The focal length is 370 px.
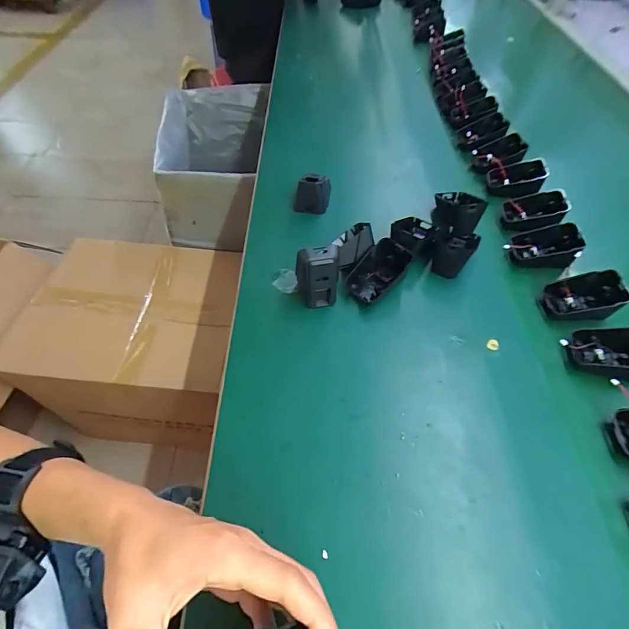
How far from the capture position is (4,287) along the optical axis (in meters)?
1.034

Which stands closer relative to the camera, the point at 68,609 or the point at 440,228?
the point at 68,609

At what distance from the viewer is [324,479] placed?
29.5cm

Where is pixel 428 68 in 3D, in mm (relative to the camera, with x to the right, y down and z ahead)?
(225, -486, 735)

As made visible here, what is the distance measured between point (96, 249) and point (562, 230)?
97.1 centimetres

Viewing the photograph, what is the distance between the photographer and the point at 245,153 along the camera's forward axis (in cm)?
107.9

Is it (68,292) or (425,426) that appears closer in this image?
(425,426)

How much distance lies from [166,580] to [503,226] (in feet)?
1.616

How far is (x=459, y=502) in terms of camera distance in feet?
0.920

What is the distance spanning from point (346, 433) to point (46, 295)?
0.784 metres

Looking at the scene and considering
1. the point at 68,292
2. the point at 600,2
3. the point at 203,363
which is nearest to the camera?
the point at 203,363

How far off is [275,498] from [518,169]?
50.7cm

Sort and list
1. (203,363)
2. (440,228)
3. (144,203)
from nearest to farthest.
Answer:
(440,228), (203,363), (144,203)

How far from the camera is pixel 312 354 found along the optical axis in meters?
0.360

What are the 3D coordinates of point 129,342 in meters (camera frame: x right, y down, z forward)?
(-0.371, 0.056, 0.747)

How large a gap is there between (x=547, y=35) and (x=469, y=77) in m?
0.591

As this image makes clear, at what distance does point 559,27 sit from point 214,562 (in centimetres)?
132.7

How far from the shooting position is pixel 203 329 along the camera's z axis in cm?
77.3

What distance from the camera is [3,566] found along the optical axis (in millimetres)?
241

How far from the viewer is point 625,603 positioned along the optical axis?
25.1 cm

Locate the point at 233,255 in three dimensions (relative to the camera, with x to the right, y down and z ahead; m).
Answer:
(-0.192, -0.140, 0.878)

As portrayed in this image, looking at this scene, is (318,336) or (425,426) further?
(318,336)

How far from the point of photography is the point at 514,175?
0.502 metres
